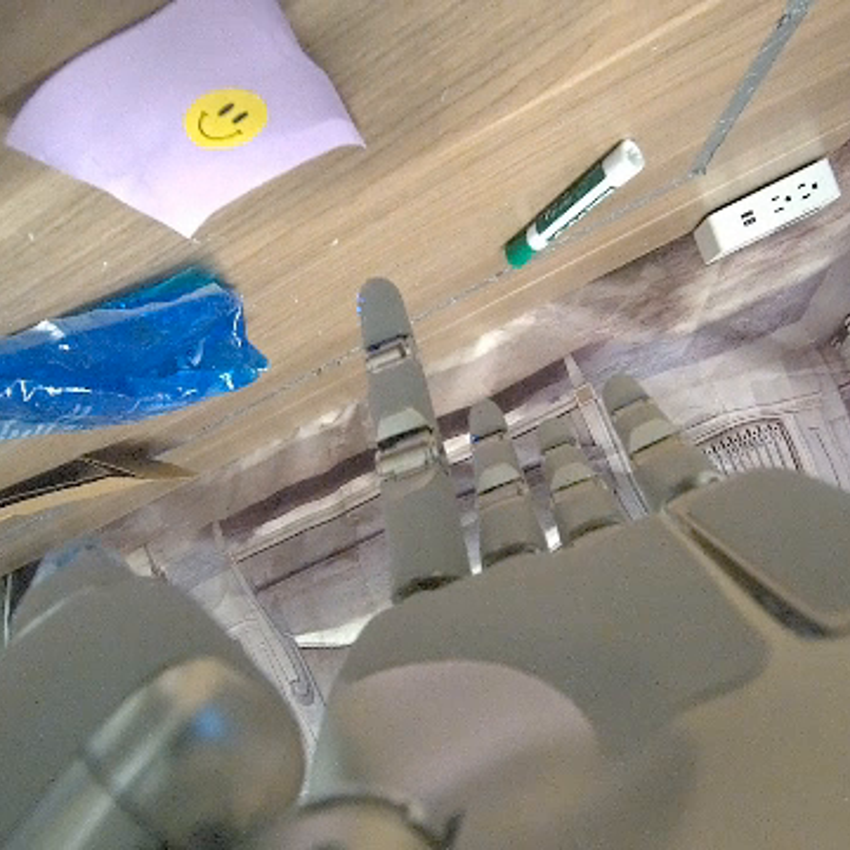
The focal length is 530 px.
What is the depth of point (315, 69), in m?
0.15
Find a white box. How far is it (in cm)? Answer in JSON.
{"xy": [763, 208], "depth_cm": 60.1}
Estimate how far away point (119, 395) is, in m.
0.25
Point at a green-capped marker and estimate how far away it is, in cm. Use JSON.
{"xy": [574, 199], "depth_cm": 33.4}
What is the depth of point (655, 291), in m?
0.69
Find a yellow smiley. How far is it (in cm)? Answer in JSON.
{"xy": [199, 109], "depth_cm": 14.7}
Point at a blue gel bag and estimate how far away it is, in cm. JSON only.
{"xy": [34, 381], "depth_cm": 22.7}
